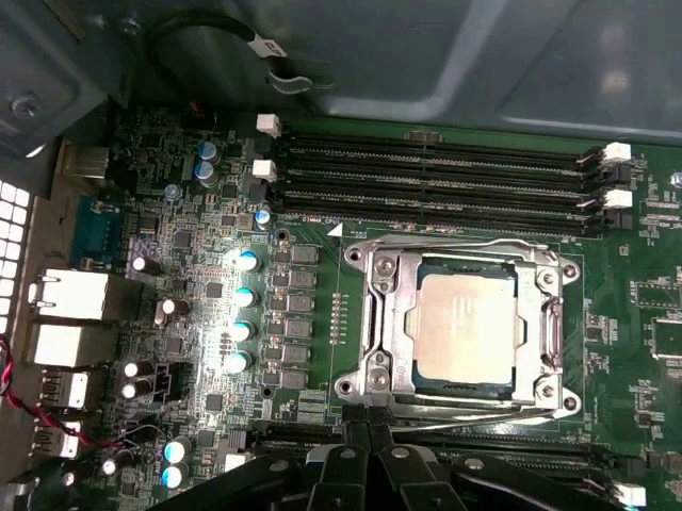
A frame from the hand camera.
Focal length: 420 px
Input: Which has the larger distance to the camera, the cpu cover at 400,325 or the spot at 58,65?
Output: the cpu cover at 400,325
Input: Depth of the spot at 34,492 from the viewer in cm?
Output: about 14.9 cm
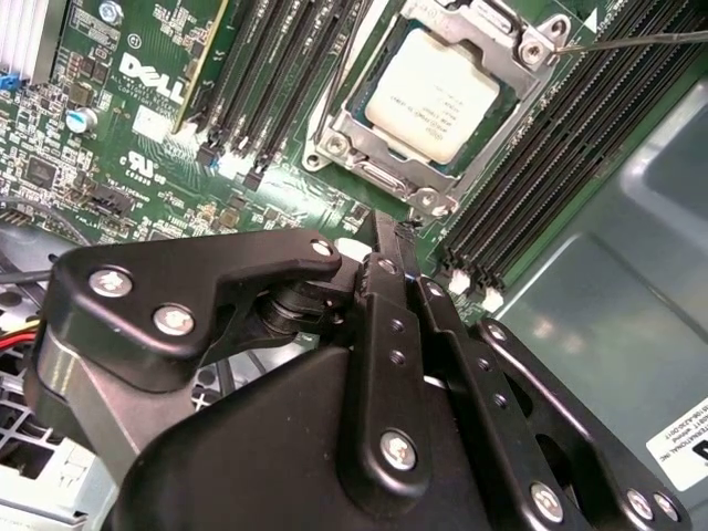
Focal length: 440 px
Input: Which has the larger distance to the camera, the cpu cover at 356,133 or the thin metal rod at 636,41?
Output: the cpu cover
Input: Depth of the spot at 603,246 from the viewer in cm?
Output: about 18.5 cm
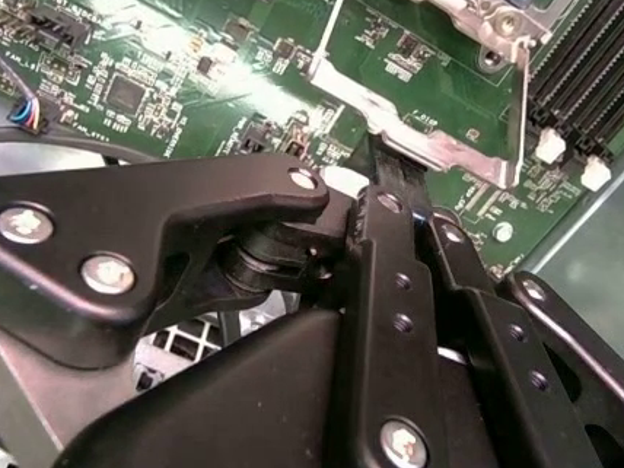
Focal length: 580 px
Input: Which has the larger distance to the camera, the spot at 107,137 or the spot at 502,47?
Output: the spot at 107,137
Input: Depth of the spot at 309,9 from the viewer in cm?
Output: about 18.0 cm
